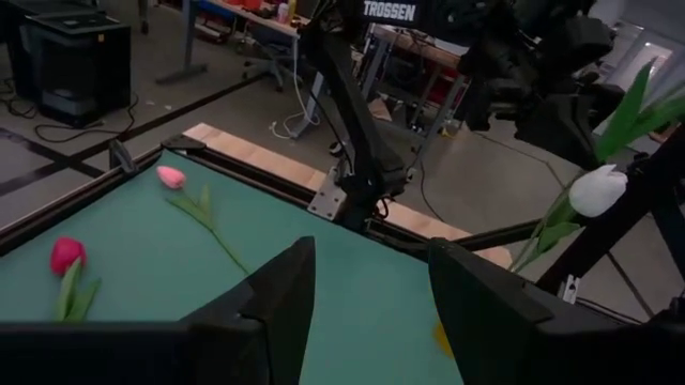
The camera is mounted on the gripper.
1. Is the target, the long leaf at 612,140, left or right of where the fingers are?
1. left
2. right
2
